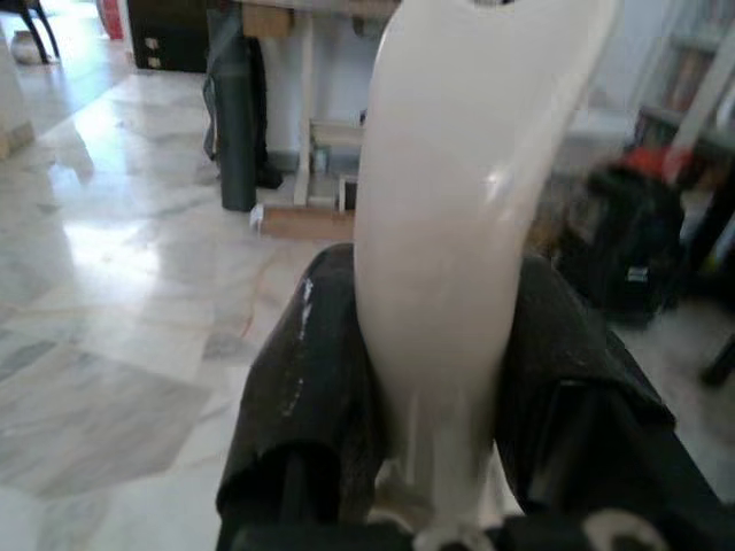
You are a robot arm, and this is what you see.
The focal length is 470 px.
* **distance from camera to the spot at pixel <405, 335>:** 61 millimetres
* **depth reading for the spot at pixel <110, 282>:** 1253 millimetres
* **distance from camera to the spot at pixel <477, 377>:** 63 millimetres
